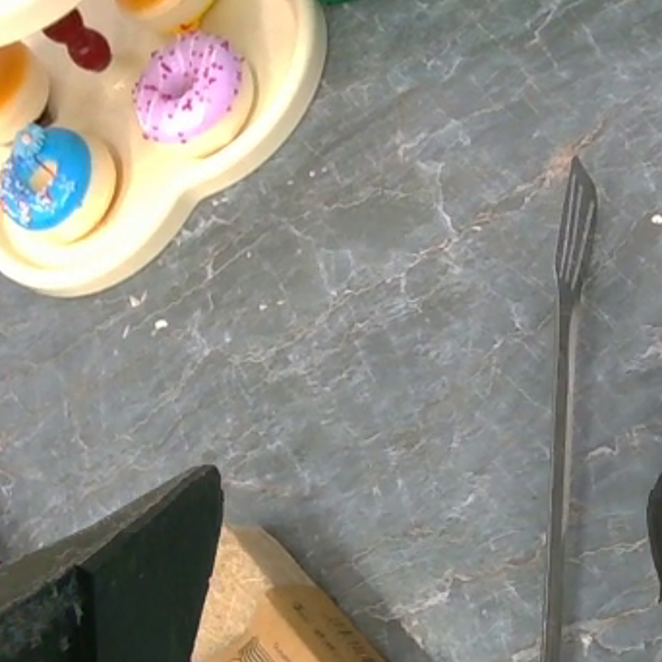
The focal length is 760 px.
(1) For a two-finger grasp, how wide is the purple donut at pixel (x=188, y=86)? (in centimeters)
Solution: 6.6 cm.
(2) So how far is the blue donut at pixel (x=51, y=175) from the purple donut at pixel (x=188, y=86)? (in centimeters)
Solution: 9.5 cm.
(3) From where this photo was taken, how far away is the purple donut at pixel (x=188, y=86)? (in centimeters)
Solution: 40.9 cm.
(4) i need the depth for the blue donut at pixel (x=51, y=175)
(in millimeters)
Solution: 424 mm.
